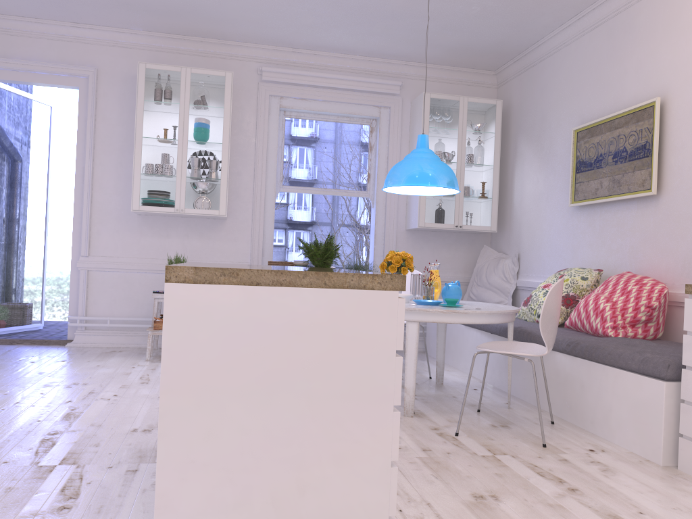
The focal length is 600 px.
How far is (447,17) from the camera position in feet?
16.2

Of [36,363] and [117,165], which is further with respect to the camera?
[117,165]

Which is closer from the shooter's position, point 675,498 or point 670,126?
point 675,498

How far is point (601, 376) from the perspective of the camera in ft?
10.5

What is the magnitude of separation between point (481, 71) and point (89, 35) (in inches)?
151

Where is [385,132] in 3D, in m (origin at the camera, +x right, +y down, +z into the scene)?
(0.40, -1.29, 6.12)

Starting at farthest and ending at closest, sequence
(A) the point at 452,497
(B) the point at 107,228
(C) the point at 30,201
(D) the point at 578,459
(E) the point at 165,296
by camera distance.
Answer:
(C) the point at 30,201
(B) the point at 107,228
(D) the point at 578,459
(A) the point at 452,497
(E) the point at 165,296

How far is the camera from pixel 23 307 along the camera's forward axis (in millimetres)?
6134

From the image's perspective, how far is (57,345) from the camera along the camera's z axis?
545 centimetres

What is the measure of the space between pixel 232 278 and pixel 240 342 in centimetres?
17

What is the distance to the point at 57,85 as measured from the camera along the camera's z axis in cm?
553

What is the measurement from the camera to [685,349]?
2.70 meters

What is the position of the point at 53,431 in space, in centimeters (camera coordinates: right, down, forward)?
(-140, 82, 287)

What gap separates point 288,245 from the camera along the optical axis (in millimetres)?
9236

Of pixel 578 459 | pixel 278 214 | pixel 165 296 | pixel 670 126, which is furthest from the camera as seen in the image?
pixel 278 214

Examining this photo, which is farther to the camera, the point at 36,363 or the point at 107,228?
the point at 107,228

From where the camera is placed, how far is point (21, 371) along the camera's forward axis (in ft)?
13.9

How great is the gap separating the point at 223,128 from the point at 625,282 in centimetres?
354

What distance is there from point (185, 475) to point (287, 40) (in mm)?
4829

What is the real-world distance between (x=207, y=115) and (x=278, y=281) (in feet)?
13.5

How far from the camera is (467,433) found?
3.16 meters

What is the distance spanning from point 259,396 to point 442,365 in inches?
119

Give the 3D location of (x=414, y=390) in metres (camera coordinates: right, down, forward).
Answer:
(0.39, 0.75, 3.43)
